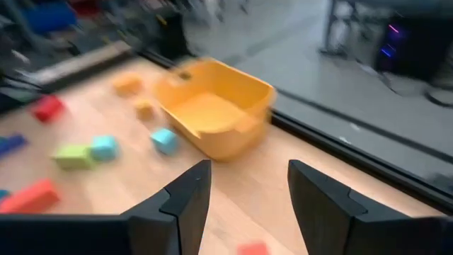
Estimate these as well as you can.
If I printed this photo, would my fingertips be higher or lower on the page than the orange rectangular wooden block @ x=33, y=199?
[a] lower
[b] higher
b
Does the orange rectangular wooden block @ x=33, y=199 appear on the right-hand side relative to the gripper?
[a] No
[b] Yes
a
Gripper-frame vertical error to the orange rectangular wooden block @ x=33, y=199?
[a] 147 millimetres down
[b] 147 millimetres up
a
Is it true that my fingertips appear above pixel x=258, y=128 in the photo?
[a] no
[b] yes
a
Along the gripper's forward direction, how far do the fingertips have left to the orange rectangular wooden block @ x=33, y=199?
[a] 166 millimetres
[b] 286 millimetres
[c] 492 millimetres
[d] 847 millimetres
a
